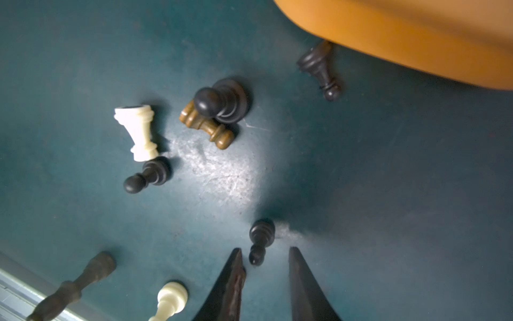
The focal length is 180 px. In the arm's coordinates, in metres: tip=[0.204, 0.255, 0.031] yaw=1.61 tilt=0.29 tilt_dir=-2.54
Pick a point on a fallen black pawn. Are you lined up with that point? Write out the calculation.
Fallen black pawn: pixel (261, 238)
Spot straight below the gripper: (261, 255)
Error right in the image ≈ -0.001 m
Error up in the image ≈ 0.002 m
Image right, in the arm's axes = (cos(yaw), sin(yaw)) = (cos(1.61), sin(1.61)) = (-0.039, 0.999)
Image up, in the arm's axes = (-sin(yaw), cos(yaw)) = (-0.999, -0.039)
Move = error right * image right + error up * image up = -0.001 * (-0.039, 0.999) + 0.002 * (-0.999, -0.039) = (-0.002, -0.001) m
Goal = tip + move = (0.204, 0.255) + (-0.002, -0.001) = (0.202, 0.254) m
Length of the move = sqrt((-0.002)^2 + (-0.001)^2) = 0.002 m
Lined up (within 0.02 m)? 0.002 < 0.02, so yes
